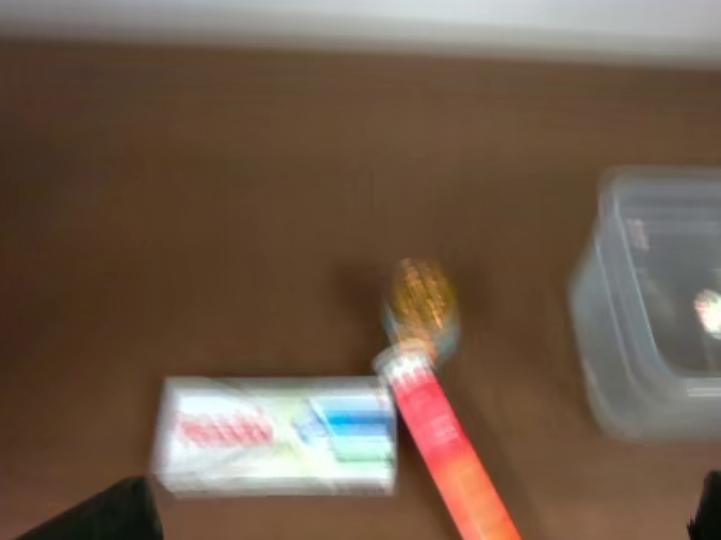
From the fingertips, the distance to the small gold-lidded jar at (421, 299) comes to 9.5in.
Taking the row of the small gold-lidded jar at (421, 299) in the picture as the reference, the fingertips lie below it.
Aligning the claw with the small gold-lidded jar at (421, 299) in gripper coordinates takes 0.2in to the left and 2.7in down.
